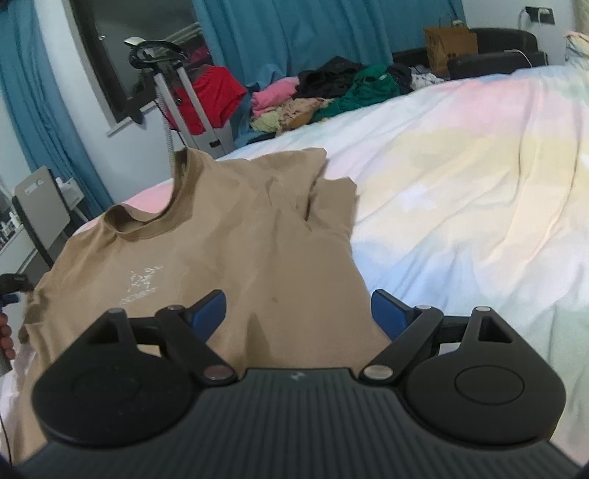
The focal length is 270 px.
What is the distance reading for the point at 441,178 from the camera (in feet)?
0.857

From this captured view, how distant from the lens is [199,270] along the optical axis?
0.783 feet

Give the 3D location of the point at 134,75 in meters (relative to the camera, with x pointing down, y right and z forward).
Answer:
(-0.994, -1.066, 1.320)

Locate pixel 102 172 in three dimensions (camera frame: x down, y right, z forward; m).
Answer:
(-0.394, -1.353, 1.501)

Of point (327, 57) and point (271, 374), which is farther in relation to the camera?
point (327, 57)

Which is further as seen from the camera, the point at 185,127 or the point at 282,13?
the point at 282,13

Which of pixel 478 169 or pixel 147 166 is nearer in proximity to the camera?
pixel 478 169

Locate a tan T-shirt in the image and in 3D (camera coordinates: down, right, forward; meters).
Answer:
[257,240], at (0.009, -0.038, 0.248)

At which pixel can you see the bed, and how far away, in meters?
(460, 165), 0.268 meters

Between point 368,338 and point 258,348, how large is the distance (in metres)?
0.072

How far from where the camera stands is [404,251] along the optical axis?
206mm

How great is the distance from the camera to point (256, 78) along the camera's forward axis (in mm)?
1282

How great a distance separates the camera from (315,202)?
266 millimetres

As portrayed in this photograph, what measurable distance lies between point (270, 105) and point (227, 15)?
23.54 inches

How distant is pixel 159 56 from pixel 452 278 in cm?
110.6

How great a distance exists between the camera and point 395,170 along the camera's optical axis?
29.7cm

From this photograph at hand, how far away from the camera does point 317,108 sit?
3.465ft

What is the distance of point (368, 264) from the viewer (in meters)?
0.208

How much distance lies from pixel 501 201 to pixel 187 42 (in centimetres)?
176.9
